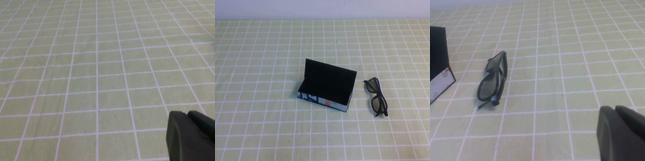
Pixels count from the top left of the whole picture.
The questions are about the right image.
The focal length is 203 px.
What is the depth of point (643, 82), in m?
0.348
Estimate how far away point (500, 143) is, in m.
0.282
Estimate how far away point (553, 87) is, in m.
0.360
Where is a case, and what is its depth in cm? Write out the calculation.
Location: (438, 72)
Edge pixels: (443, 27), (443, 93)
Apparent span = 93 - 27 = 66 px
Physical span ≈ 11.6 cm
Depth = focal length × physical span / apparent span = 203 × 11.6 / 66 = 35.7 cm
